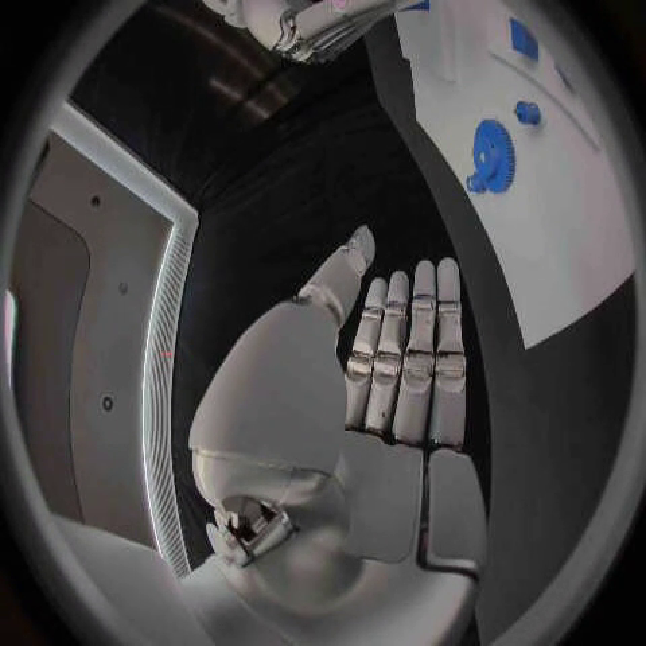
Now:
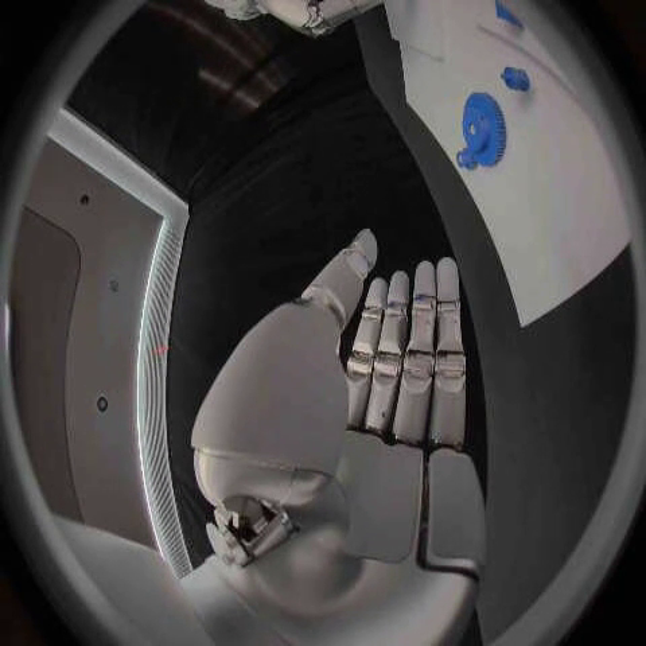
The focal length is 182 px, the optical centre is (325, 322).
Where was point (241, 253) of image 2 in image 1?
[250, 262]
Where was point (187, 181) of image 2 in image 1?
[197, 188]
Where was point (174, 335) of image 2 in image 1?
[181, 339]
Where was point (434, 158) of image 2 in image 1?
[443, 177]
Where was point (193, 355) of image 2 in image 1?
[200, 361]
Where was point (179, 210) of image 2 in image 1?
[189, 217]
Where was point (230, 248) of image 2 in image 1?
[239, 256]
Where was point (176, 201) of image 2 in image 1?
[187, 207]
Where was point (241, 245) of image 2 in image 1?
[250, 254]
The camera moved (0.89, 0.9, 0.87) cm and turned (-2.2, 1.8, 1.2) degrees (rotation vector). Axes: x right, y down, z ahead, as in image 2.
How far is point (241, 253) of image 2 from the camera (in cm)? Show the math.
In image 1: (250, 262)
Lens distortion: too large to triangulate
Depth by eye ~ 87.3 cm
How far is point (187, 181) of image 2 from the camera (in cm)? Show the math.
In image 1: (197, 188)
Lens distortion: too large to triangulate
Depth by eye ~ 109.6 cm
